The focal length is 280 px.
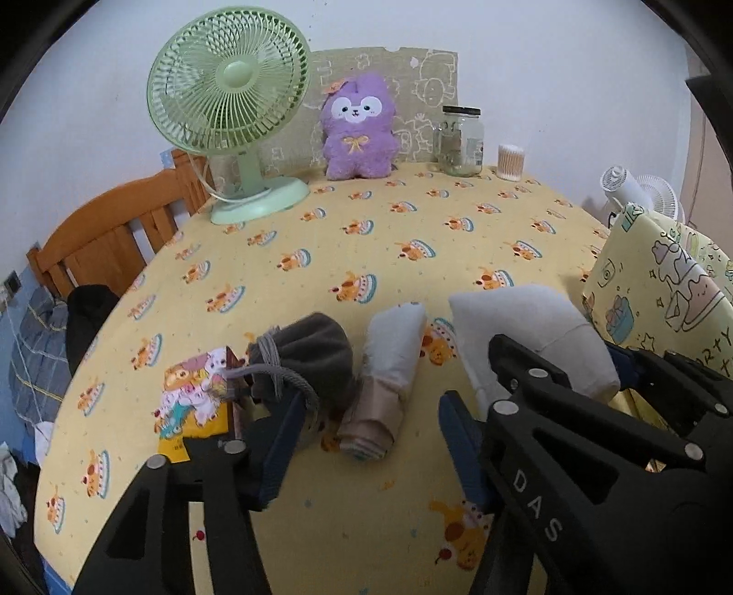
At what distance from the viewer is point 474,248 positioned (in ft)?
0.867

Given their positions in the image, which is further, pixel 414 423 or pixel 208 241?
pixel 208 241

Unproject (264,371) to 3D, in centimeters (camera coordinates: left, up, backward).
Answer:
(4.9, -2.4, -12.5)

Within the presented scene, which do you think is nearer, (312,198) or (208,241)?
(208,241)

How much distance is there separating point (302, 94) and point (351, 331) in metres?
0.342

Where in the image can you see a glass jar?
(460, 142)

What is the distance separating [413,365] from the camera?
0.152m

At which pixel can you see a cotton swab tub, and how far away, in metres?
(509, 163), 0.448 metres

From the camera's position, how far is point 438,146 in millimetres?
456

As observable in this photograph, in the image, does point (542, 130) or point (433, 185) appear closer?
point (433, 185)

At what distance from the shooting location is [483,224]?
0.306 m

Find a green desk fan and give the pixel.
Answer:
[228, 105]

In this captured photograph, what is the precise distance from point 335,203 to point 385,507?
376mm

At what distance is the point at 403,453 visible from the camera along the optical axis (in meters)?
0.128

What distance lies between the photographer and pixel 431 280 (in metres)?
0.228

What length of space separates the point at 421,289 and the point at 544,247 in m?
0.171

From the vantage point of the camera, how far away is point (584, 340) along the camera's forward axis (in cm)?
10.2

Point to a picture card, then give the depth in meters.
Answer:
[192,393], 0.128 meters

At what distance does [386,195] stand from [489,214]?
0.499 feet

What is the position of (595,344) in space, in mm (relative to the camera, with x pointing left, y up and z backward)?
(-104, -11, -99)

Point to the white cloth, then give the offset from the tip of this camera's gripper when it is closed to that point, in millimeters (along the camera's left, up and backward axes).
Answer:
[526,330], offset (-73, 30, 13)

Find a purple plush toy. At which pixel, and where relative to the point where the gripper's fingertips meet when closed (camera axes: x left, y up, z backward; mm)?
(358, 128), offset (20, 370, -279)

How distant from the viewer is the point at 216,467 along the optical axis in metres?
0.061
